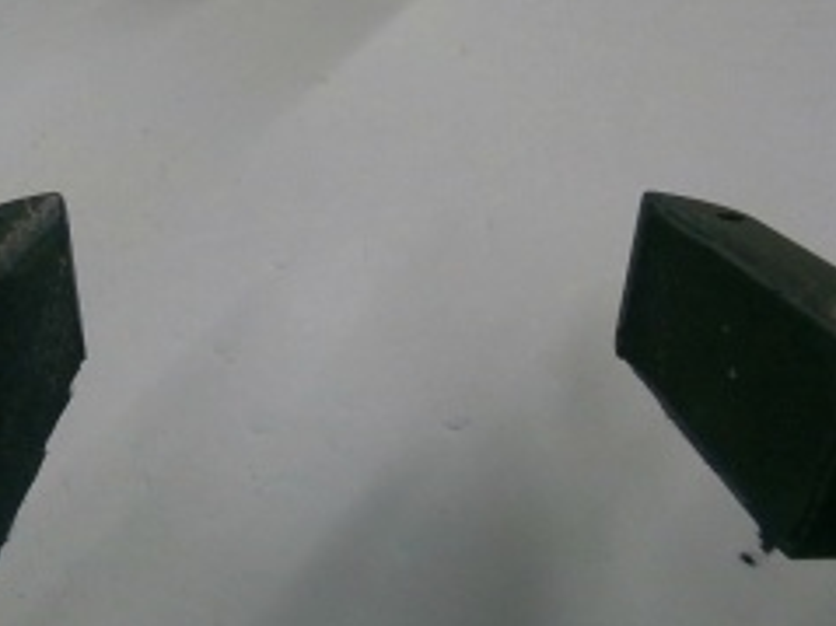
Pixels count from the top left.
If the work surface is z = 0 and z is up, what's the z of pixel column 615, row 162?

0.0cm

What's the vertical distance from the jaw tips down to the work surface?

4.2cm

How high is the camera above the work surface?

12.2cm

